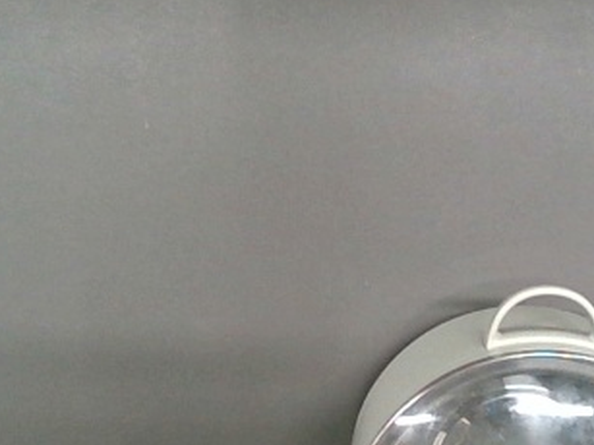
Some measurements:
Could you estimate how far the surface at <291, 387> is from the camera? Its depth is about 22.8 in.
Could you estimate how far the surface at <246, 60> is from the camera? Its depth is about 22.1 in.
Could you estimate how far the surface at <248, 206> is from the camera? Its depth is about 22.4 in.
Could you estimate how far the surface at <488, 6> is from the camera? Its depth is about 21.1 in.
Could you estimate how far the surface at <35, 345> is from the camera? Its depth is about 23.7 in.
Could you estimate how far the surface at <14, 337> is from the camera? Its depth is about 23.7 in.
